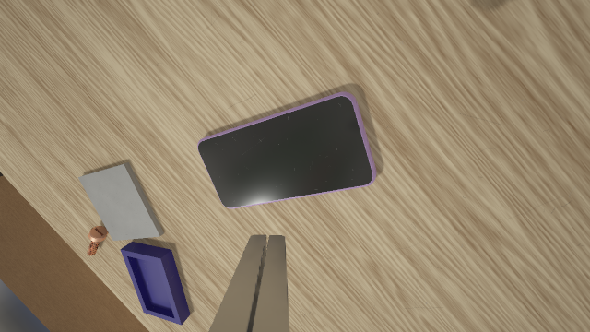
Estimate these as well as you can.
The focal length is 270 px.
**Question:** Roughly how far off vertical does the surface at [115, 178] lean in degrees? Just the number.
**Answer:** 90

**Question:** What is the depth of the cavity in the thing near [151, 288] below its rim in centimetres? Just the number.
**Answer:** 0.8

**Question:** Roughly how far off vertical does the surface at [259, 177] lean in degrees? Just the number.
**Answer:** 90

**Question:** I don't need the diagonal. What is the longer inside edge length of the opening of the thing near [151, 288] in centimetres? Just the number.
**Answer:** 8.4

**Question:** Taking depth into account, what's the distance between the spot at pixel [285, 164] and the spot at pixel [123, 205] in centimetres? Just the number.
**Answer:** 21.4

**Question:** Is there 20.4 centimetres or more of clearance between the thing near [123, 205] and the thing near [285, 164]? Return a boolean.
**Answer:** false

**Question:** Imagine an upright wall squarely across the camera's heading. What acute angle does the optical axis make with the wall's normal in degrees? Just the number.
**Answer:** 60

